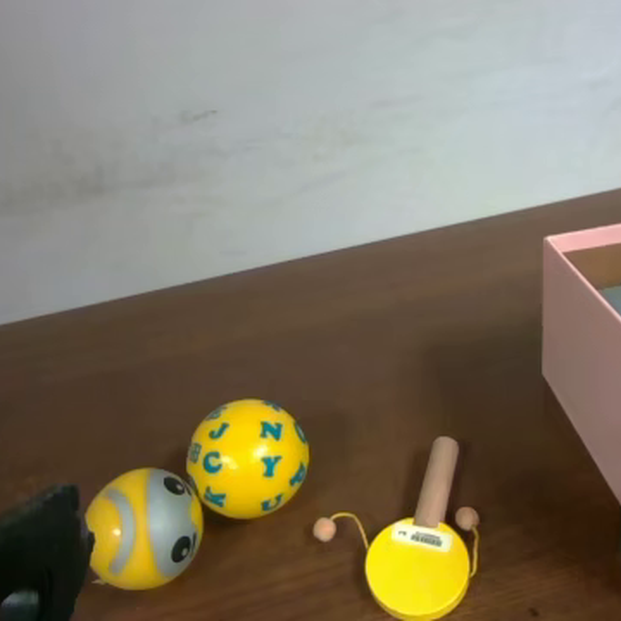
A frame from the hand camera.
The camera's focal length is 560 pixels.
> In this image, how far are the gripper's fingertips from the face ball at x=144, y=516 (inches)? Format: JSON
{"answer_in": 8.0}
